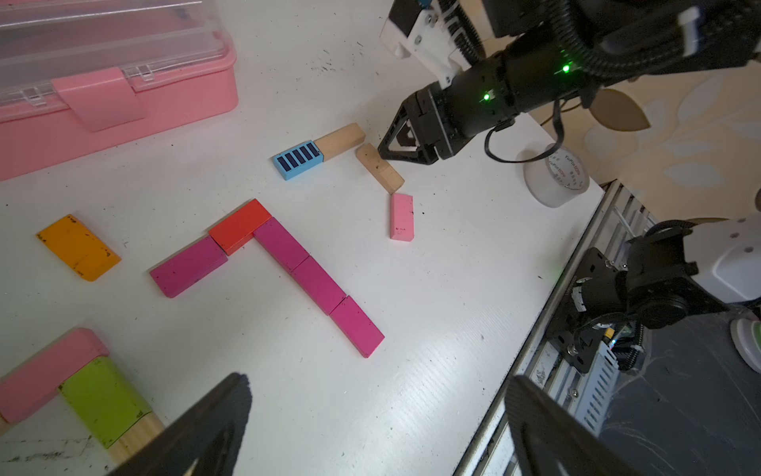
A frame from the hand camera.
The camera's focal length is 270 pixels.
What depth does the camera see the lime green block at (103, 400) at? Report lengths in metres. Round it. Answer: Roughly 0.21 metres from the viewpoint.
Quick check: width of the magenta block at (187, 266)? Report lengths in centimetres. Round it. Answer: It's about 3 centimetres across.
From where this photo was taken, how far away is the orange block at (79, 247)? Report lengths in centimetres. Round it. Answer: 24 centimetres, roughly.
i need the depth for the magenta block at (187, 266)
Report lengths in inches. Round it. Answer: Somewhere near 10 inches.
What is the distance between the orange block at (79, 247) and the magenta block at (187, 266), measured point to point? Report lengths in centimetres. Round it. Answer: Around 9 centimetres.
